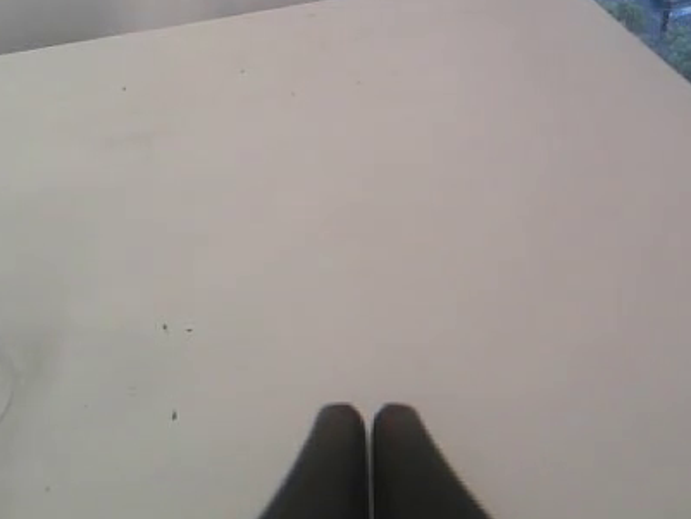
- Tell me how far into the scene the point at (111, 52) sits, measured from the camera. Answer in a sentence.
- The point at (111, 52) sits about 66 cm away.
- Can you measure the point at (56, 204) to the table seen at (485, 199)? Tell me briefly.
- Close to 24 cm.
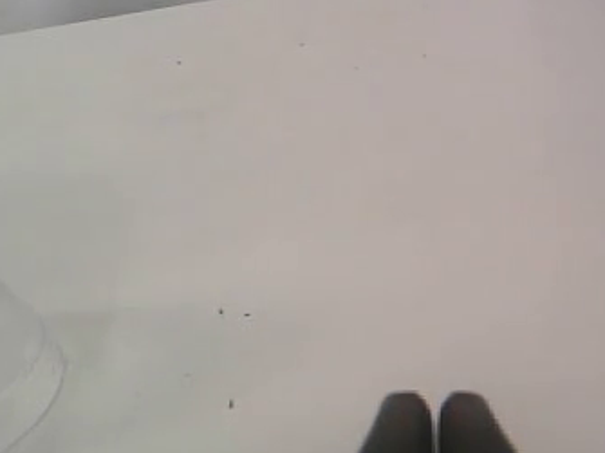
- Tell me how far into the scene the point at (221, 147) sits, measured from the camera. Answer in a sentence.
- The point at (221, 147) sits about 52 cm away.
- Can you measure the point at (27, 85) to the point at (145, 22)? Tell me briefly.
- Close to 11 cm.
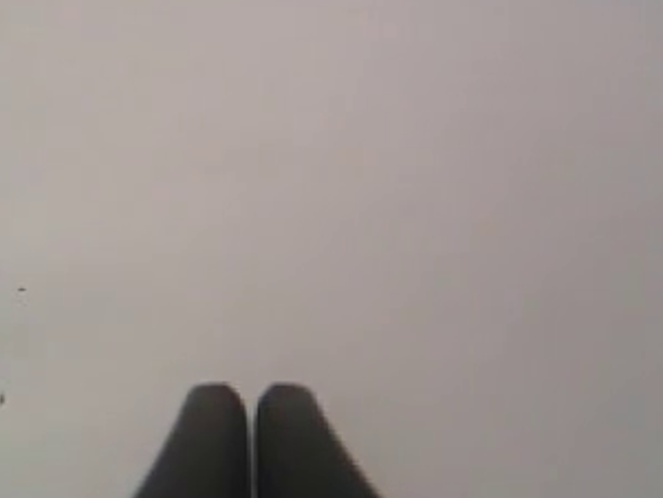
- Tell me how far into the scene the point at (36, 139) sits, measured from the camera. Answer in a sentence.
- The point at (36, 139) sits about 46 cm away.
- Can you measure the point at (194, 159) to the point at (338, 38)? Tell me briefly.
- Close to 11 cm.
